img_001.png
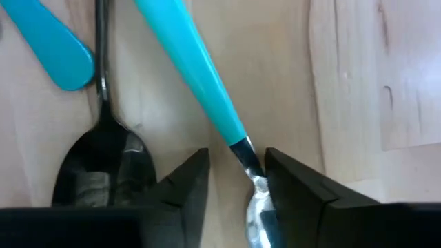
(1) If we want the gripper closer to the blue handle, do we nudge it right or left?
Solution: left
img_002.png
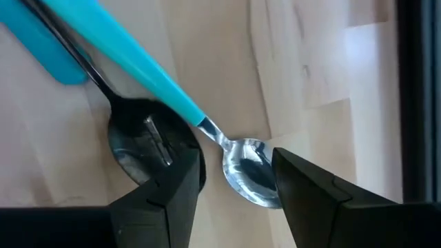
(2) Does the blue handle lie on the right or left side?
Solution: left
